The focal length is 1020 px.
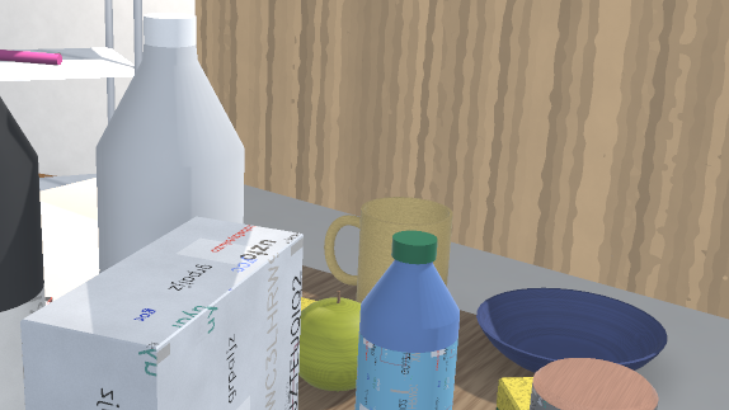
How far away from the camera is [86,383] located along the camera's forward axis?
42.5 cm

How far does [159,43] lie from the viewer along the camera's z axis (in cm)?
57.9

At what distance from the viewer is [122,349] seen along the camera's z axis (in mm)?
414

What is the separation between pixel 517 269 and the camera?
1.104 m

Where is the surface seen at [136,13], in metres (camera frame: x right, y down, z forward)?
(-0.494, -0.415, 2.207)

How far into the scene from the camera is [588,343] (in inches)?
36.29

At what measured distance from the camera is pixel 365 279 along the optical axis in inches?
37.16

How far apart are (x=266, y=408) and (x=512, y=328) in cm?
43.2

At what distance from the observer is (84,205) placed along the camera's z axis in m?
1.241

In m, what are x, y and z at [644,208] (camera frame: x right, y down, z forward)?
(0.303, 0.004, 1.112)

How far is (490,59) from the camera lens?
118.4 centimetres

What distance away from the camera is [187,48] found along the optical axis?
58.5 cm

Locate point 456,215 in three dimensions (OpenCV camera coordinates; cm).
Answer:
(11.3, 1.3, 125.9)
